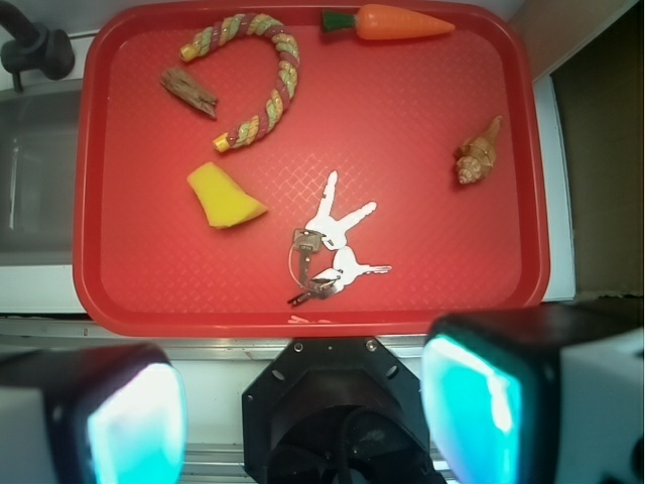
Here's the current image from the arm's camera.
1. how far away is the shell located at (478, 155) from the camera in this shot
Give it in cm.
31 centimeters.
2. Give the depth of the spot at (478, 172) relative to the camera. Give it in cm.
31 centimeters.
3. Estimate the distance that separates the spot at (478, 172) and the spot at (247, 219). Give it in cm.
22 centimeters.
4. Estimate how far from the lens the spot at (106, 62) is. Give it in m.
0.32 meters.
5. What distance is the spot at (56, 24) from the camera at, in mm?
316 millimeters.
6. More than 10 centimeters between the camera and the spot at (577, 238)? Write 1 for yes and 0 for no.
1
